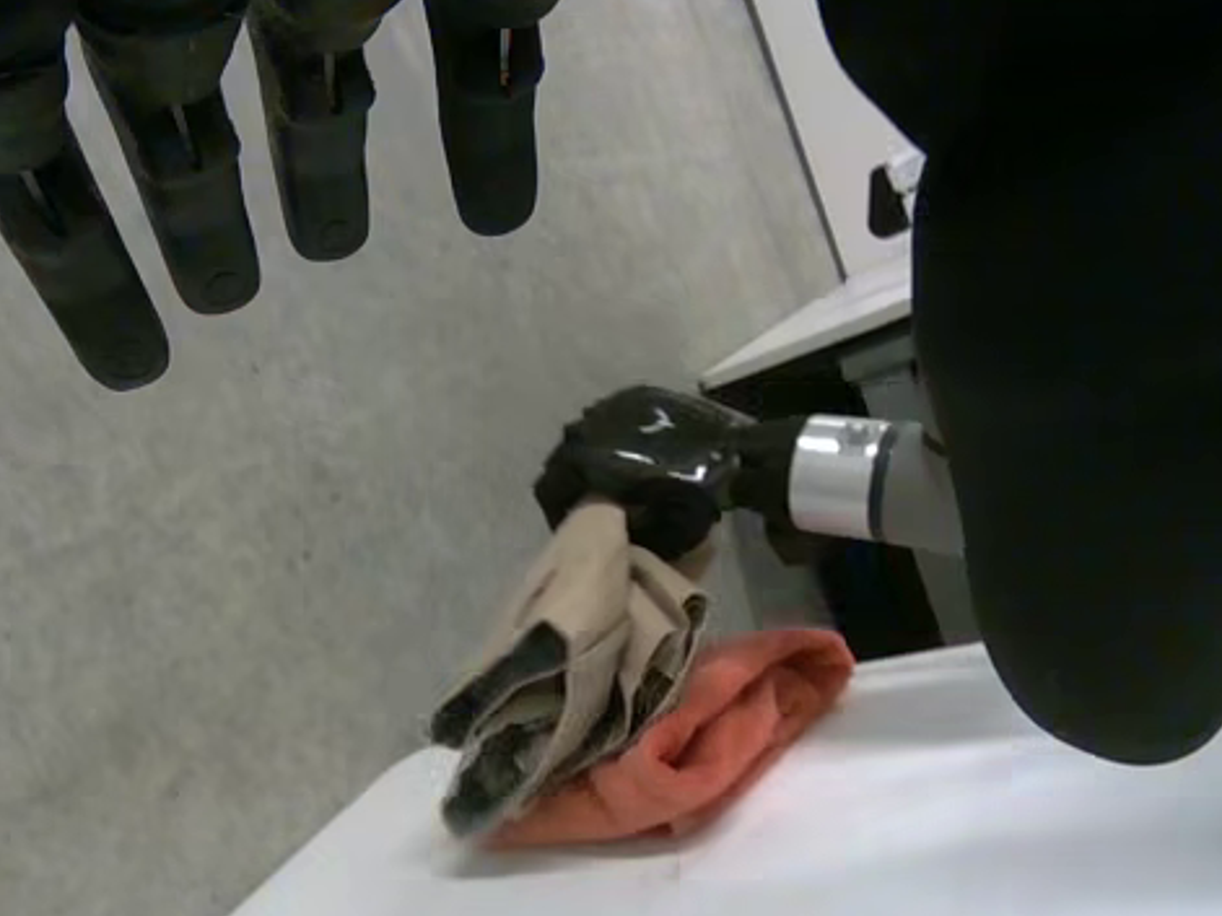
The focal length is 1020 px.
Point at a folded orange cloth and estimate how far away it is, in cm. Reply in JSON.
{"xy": [722, 730], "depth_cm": 58.7}
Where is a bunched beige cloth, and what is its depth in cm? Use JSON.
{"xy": [566, 670], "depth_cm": 54.5}
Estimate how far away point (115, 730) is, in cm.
74.0
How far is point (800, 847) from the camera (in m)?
0.53
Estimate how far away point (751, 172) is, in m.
2.19
